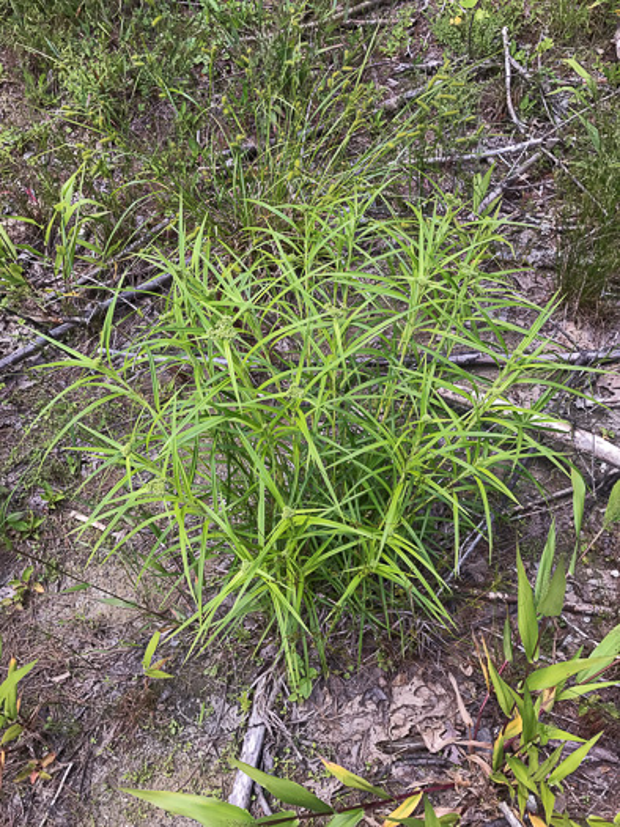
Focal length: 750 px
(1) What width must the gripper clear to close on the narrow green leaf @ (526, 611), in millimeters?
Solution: 18 millimeters
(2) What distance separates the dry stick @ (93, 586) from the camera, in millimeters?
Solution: 900 millimeters
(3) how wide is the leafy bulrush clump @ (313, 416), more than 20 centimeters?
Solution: yes
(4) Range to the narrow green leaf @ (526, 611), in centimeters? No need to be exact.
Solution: 77 centimeters
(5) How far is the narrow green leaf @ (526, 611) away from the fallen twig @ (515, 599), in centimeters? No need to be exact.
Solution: 14 centimeters
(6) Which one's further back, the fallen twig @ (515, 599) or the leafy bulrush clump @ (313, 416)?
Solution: the fallen twig
